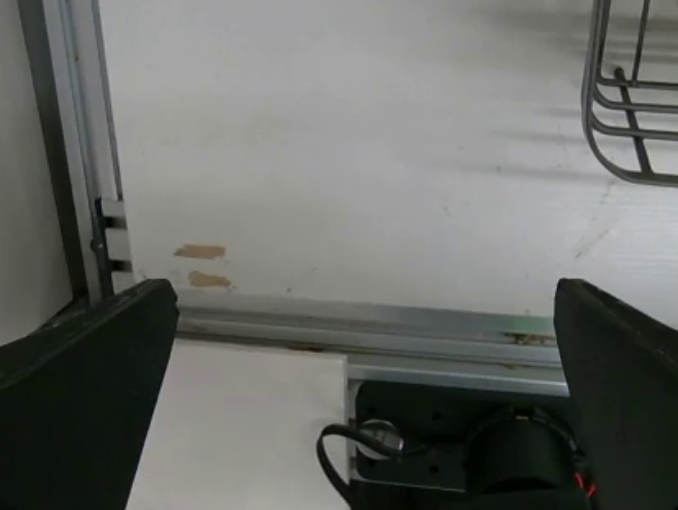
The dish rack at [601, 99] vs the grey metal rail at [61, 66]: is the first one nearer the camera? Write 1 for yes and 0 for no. 1
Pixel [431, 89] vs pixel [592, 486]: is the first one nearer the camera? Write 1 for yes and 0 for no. 1
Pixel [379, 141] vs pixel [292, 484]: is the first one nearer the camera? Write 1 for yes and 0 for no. 1
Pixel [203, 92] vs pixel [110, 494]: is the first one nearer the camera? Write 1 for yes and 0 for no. 0
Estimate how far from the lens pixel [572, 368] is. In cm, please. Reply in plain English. The distance from the camera to pixel [572, 368] is 13.6 cm.
